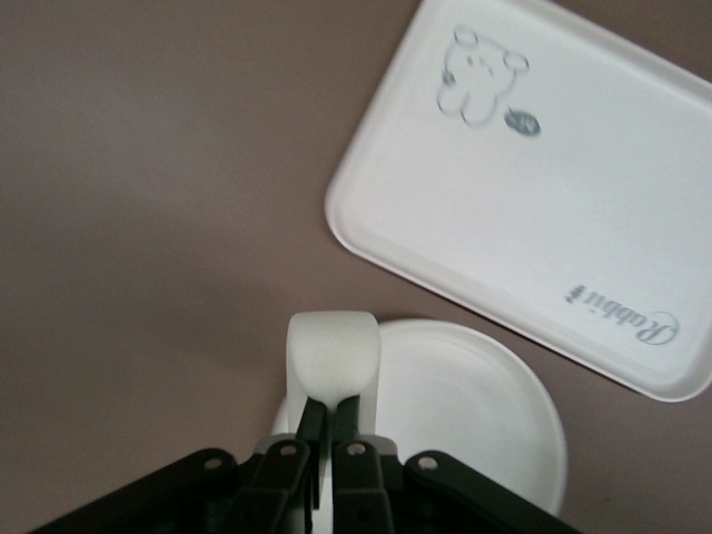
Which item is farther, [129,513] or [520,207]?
[520,207]

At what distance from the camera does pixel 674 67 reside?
0.300m

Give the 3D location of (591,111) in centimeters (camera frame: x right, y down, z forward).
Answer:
(16.3, -11.2, 30.0)

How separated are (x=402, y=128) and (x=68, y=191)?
9.30 inches

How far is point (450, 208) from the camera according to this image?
0.299m

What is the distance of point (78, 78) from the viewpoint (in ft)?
0.975

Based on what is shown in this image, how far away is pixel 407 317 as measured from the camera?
0.303 metres

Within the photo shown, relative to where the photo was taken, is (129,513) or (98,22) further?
(98,22)

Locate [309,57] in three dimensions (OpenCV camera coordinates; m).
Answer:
(-0.035, -0.150, 0.300)

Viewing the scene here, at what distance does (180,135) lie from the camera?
299 mm

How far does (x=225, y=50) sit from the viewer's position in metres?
0.299

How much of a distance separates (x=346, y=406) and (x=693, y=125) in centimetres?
32.2

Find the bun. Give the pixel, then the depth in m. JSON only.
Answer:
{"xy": [335, 350], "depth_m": 0.155}

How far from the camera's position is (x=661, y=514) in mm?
307

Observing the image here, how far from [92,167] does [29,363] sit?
5.66 inches

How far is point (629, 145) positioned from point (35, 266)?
16.74 inches

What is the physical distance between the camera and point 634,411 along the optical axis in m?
0.306
